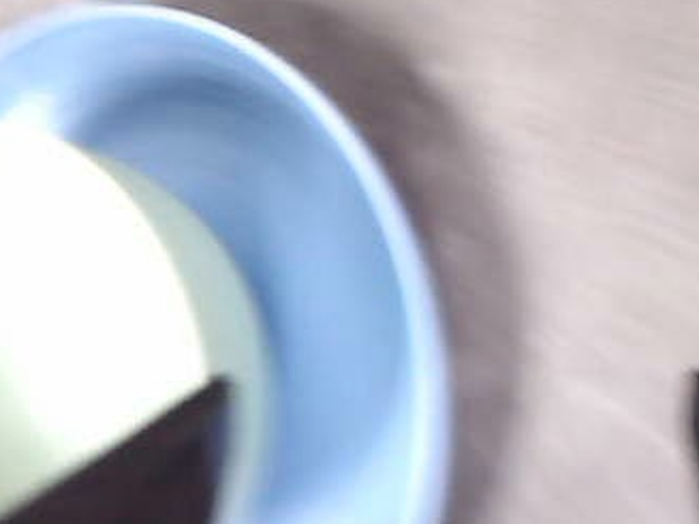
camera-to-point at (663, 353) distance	20.4cm.
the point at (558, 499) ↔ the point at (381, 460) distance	4.2cm.
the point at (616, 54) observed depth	20.5cm.
